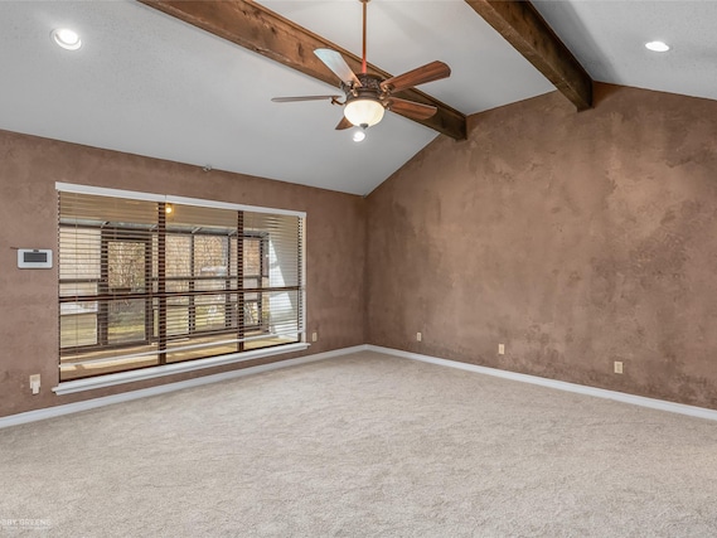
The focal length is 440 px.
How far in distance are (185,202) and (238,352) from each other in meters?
1.90

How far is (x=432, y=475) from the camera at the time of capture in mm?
2767

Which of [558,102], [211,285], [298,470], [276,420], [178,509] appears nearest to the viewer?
[178,509]

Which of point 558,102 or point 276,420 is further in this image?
point 558,102

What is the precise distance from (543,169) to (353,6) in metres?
2.84

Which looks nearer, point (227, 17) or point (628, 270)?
point (227, 17)

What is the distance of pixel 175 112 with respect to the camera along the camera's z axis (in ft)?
13.1

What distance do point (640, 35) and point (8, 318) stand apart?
17.5 ft

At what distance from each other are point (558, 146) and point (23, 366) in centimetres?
560

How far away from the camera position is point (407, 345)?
6.23 meters

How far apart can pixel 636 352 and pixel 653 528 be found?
240 centimetres

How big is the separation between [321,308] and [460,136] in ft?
9.71

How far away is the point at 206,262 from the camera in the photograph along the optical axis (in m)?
5.51

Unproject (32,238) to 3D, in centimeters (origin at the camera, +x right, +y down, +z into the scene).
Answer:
(-284, -26, 382)

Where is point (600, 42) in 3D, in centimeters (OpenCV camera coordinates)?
(188, -176, 337)

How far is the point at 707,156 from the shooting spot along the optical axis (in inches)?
150

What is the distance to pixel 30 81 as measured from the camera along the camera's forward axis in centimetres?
329

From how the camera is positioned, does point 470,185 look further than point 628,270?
Yes

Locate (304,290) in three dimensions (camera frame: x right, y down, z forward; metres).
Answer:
(-0.75, 0.30, 6.02)

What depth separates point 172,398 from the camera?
438cm

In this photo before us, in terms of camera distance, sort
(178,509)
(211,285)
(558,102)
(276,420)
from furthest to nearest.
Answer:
(211,285) > (558,102) > (276,420) > (178,509)

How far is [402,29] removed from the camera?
3.39m

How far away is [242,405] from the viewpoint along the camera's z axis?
4148mm
